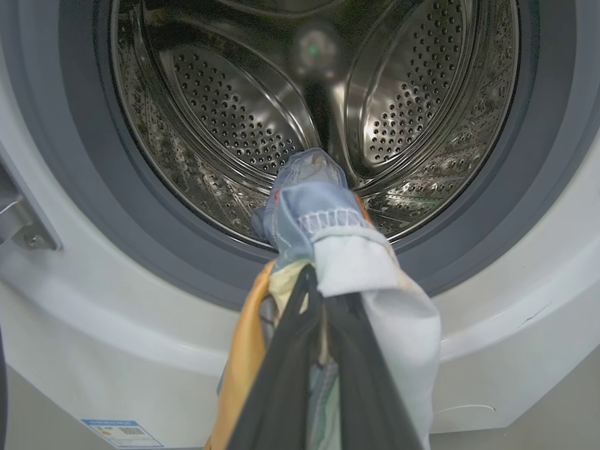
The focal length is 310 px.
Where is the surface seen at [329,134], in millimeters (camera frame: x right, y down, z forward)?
(48, -152, 507)

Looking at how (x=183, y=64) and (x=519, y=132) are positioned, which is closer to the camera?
(x=519, y=132)

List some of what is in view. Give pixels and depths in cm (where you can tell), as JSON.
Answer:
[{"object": "door seal", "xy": [495, 206], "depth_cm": 21.2}, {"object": "light-blue clothes", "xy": [370, 282]}]

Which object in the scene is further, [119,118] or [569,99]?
[119,118]

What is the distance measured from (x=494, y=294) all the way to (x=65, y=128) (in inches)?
12.46

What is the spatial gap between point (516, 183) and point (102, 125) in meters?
0.270

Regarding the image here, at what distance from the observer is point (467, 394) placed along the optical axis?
33.3cm

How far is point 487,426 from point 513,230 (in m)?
0.373

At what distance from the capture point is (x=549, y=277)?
0.753 feet

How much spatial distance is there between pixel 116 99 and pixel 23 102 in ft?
0.236

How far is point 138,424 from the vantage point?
357mm

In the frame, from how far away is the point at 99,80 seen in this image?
0.637 feet

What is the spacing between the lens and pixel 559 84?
0.501ft

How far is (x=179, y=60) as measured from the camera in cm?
45.9

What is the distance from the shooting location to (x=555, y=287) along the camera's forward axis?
0.230 metres

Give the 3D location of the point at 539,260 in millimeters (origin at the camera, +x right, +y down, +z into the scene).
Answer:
(189, 29, 224)

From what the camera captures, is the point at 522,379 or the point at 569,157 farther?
the point at 522,379

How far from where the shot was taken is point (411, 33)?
42.6cm
